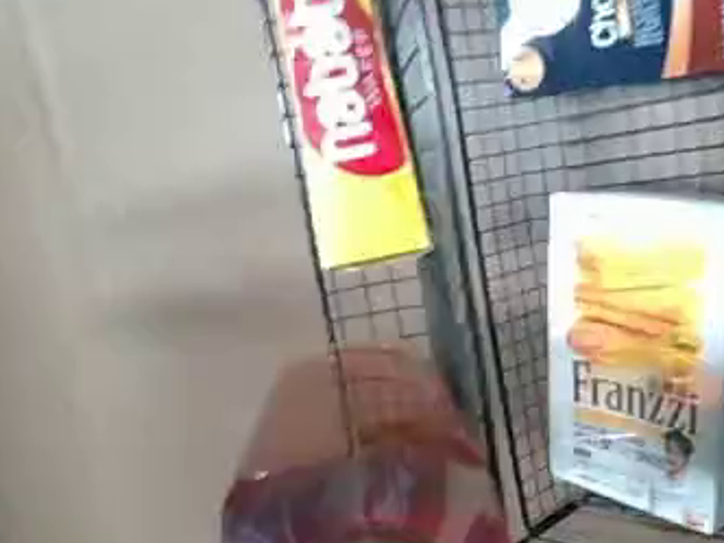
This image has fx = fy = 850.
**Between the white Franzzi box seen at (x=657, y=352) and the yellow-and-red packet seen at (x=341, y=79), how far is it in cm? Tell me briefly.**
Around 20.8 cm.

**Between pixel (x=271, y=251) and pixel (x=206, y=315), how far is it in cm? Tell me briefly.**
Around 13.5 cm.

**Between pixel (x=112, y=55) and pixel (x=609, y=537), how far is it in cm? Tell me briefly.**
Around 61.1 cm.

**Between pixel (x=391, y=114) and pixel (x=463, y=5), how far is it in cm? Tell me briefly.**
Around 24.7 cm.

